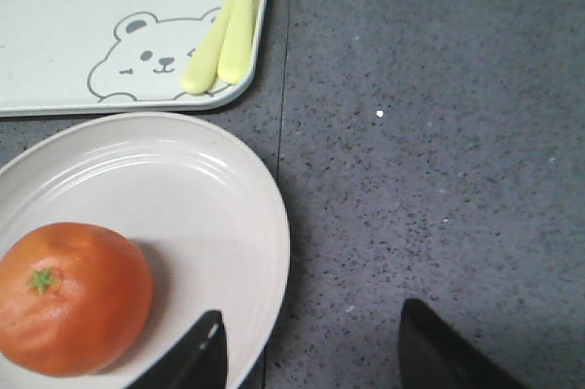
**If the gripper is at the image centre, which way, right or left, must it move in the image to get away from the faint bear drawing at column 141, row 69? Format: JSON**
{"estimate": "right"}

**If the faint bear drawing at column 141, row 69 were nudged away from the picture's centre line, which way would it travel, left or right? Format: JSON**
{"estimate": "left"}

